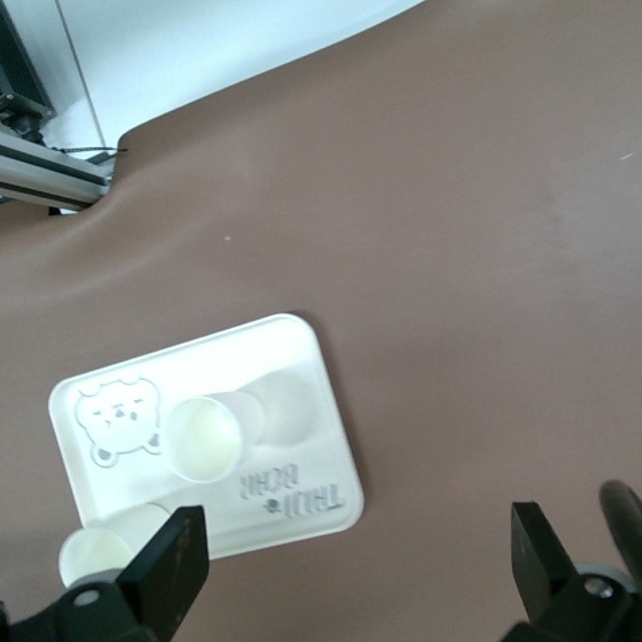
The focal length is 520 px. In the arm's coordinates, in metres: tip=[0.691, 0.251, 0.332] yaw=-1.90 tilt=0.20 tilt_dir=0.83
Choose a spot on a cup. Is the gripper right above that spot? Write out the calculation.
Cup: at (211, 431)
Spot straight below the gripper: (442, 373)
Gap right in the image ≈ -0.194 m
Gap up in the image ≈ -0.043 m
Image right, in the arm's axes = (cos(yaw), sin(yaw)) = (cos(-1.90), sin(-1.90)) = (-0.323, -0.946)
Image up, in the arm's axes = (-sin(yaw), cos(yaw)) = (0.946, -0.323)
Move = gap right · image right + gap up · image up = -0.194 · (-0.323, -0.946) + (-0.043) · (0.946, -0.323) = (0.022, 0.197) m
New position = tip + move = (0.691, 0.251) + (0.022, 0.197) = (0.713, 0.448) m
Length of the move = √(0.022² + 0.197²) = 0.198 m
Lined up (within 0.02 m)? 0.198 ≥ 0.02, so no
